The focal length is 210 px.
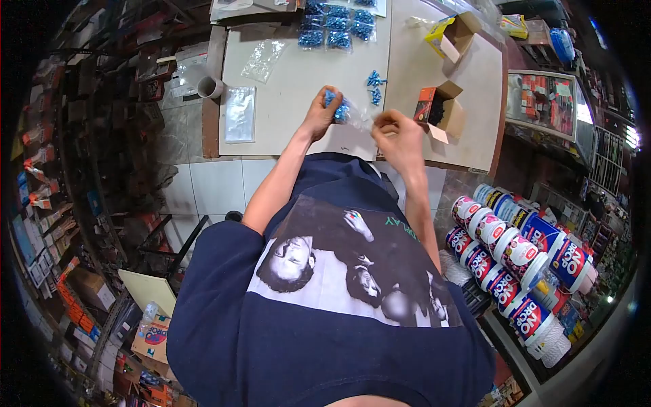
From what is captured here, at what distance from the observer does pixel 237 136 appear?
51.8 centimetres

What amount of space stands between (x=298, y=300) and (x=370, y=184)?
10.42 inches

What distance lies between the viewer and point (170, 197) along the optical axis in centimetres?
125.3

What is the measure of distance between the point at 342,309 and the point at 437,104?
624 mm

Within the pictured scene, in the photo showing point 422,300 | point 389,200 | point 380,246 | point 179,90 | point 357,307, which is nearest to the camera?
point 357,307

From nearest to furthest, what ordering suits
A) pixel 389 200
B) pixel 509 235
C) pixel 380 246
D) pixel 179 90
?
pixel 380 246 < pixel 389 200 < pixel 179 90 < pixel 509 235

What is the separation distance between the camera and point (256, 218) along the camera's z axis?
36.3 cm

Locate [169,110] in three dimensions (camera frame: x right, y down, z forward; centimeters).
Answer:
(-107.4, -62.9, 100.4)

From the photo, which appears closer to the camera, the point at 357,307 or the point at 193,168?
the point at 357,307

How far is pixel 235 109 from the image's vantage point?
1.585 ft

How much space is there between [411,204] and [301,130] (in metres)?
0.26

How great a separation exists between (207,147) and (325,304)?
0.56 metres

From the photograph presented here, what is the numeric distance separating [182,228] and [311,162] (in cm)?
150.4

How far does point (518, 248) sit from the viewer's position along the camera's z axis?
101.1cm

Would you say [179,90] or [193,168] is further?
[193,168]

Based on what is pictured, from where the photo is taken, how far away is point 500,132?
2.208 ft

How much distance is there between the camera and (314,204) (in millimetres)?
312

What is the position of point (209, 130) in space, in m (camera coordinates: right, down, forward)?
(-0.338, -0.206, 0.500)

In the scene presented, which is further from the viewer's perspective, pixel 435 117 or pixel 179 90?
pixel 179 90

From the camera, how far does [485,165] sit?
73.7cm

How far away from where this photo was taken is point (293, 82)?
495 millimetres

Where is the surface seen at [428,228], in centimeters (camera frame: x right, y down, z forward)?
(17.9, 4.6, 33.7)

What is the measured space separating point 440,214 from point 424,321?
6.444 ft
